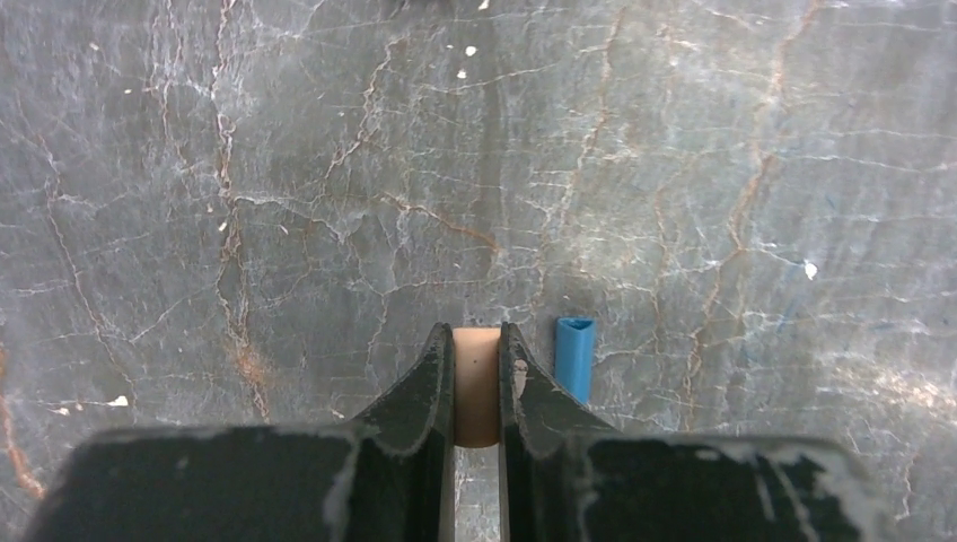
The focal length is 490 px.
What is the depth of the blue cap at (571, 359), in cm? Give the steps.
Actual size: about 1.3 cm
Endpoints: (554, 359), (592, 361)
Size in pixels = sqrt((592 - 554)^2 + (361 - 359)^2) = 38 px
Depth = focal length * actual size / size in pixels = 490 * 1.3 / 38 = 16.8 cm
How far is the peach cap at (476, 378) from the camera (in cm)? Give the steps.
Actual size: about 3.0 cm
Endpoints: (476, 328), (476, 447)
Size in pixels = 447 - 328 = 119 px
Depth = focal length * actual size / size in pixels = 490 * 3.0 / 119 = 12.4 cm
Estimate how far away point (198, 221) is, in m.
0.167
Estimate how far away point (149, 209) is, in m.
0.167
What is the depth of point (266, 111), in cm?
15.7
